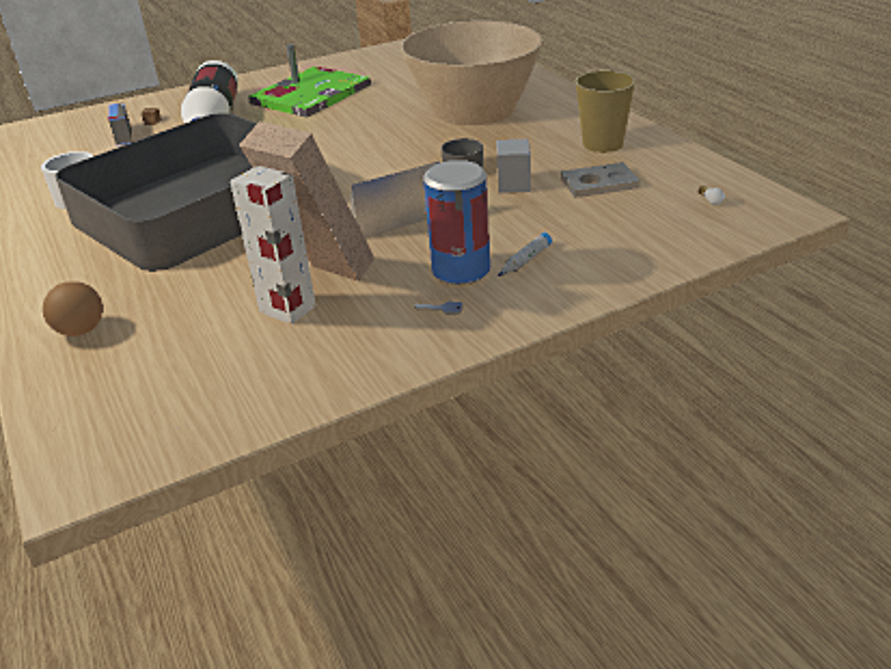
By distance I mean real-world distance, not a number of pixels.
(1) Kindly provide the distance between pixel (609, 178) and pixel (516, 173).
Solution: roughly 13 cm
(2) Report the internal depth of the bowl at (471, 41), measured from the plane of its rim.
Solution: roughly 10 cm
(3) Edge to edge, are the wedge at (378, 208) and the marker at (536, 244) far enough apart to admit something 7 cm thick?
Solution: yes
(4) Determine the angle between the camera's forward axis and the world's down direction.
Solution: roughly 54 degrees
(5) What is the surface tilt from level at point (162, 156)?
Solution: roughly 90 degrees
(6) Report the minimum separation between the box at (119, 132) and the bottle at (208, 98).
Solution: roughly 8 cm
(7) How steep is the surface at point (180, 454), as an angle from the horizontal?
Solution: roughly 0 degrees
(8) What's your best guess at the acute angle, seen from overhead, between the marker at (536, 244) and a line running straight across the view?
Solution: roughly 51 degrees
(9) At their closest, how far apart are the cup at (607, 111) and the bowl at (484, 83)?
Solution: roughly 9 cm
